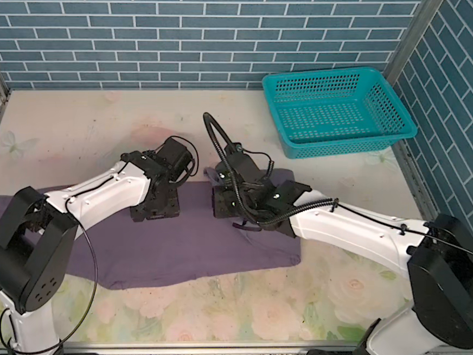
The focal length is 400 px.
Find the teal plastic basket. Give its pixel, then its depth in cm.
(318, 124), 115.9 cm
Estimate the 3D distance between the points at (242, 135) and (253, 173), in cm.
47.0
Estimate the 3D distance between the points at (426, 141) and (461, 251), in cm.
69.4
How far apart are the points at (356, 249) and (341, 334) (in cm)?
37.7
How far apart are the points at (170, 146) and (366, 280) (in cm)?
53.6
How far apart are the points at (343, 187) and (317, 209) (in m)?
0.500
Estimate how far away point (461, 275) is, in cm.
48.4
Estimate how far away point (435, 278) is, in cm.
44.1
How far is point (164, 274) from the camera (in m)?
0.866
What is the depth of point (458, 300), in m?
0.450
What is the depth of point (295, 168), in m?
1.039
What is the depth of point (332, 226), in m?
0.552
